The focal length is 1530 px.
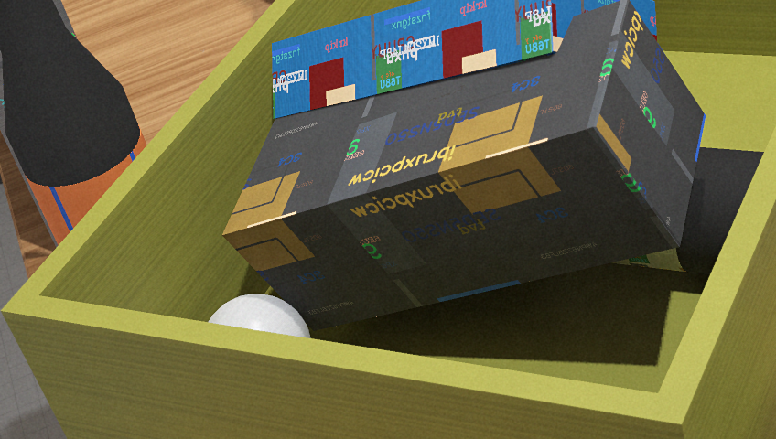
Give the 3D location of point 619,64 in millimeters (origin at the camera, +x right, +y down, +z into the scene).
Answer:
(95, -63, 625)

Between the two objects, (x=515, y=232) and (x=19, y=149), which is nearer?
(x=515, y=232)

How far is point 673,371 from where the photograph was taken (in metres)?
0.528

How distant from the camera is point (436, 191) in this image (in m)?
0.649

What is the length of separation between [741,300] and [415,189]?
15.6 cm

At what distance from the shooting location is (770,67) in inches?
33.91

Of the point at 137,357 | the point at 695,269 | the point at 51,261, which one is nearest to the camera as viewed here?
the point at 137,357

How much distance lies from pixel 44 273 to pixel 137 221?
0.193 ft

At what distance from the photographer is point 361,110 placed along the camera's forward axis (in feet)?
2.351

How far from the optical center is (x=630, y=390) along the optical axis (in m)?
0.526

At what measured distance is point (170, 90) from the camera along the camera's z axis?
1008 mm

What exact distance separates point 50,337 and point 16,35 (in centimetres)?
14.3

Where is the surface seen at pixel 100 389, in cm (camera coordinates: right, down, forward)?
(-12.4, 7.3, 65.7)

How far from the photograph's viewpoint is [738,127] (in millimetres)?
824

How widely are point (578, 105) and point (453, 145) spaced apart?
0.202ft

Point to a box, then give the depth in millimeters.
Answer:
[476,178], 637 millimeters

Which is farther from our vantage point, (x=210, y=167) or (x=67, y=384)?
(x=210, y=167)

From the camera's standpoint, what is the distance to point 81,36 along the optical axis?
1.099 m
